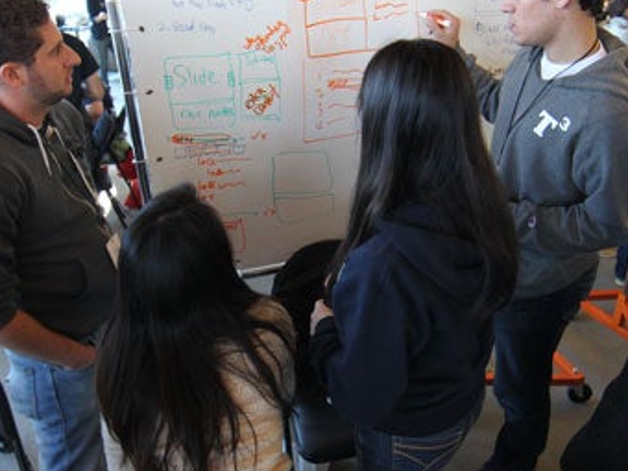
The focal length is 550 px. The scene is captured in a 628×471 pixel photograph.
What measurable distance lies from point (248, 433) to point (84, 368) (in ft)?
2.20

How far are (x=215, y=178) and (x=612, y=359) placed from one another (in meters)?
2.18

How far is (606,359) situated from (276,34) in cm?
227

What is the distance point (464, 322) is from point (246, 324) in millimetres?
470

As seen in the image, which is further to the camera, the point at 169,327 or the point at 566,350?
the point at 566,350

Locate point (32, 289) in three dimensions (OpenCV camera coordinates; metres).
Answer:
(-0.74, 0.14, 1.48)

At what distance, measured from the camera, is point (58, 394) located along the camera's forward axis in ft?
5.25

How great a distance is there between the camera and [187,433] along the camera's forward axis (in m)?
1.09

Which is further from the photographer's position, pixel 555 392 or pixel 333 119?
pixel 555 392

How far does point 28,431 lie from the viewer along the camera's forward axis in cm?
247

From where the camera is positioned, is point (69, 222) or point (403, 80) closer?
point (403, 80)

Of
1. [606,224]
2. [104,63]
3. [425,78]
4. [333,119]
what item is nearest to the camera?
[425,78]

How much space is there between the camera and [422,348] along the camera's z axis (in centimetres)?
121

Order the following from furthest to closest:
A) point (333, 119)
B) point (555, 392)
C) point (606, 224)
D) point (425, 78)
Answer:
point (555, 392) > point (333, 119) > point (606, 224) > point (425, 78)

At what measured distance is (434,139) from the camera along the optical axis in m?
1.09

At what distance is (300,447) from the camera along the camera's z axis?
5.55 feet

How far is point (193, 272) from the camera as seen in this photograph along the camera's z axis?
1082 millimetres

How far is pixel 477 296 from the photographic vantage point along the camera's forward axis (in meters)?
1.16

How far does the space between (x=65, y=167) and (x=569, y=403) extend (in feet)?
7.50

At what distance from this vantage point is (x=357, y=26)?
183 cm

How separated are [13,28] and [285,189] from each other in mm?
990

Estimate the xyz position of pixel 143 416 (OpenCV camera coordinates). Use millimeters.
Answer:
(-340, 358, 1133)

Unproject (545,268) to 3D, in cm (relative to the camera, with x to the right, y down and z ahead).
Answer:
(70, 10, 165)
